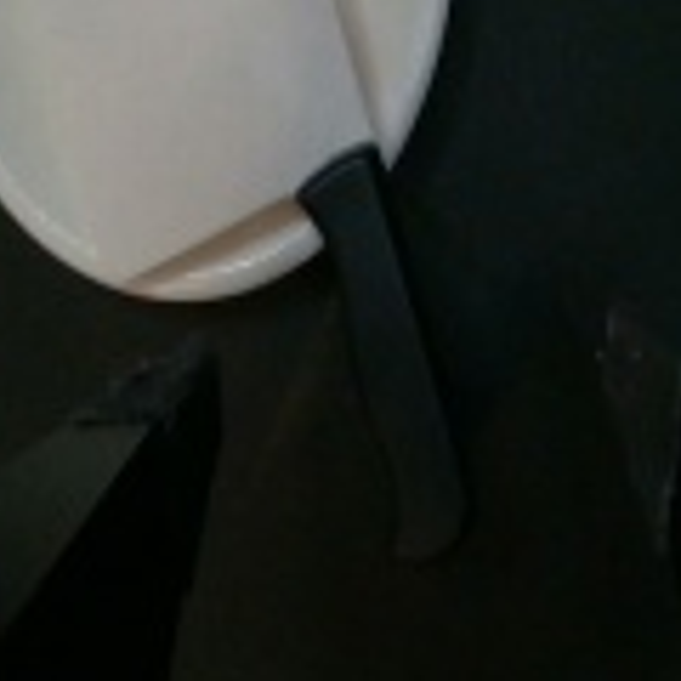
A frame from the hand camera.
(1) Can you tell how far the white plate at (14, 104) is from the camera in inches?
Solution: 6.9 inches.
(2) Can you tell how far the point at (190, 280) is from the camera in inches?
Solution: 6.8 inches.
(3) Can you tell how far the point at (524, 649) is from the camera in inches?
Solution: 7.4 inches.
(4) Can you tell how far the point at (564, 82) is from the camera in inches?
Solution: 6.8 inches.
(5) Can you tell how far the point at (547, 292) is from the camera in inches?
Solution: 7.0 inches.
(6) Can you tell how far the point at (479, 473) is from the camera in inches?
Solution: 7.3 inches.
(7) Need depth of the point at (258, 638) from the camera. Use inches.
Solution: 7.7 inches.
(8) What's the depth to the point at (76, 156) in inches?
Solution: 6.9 inches.
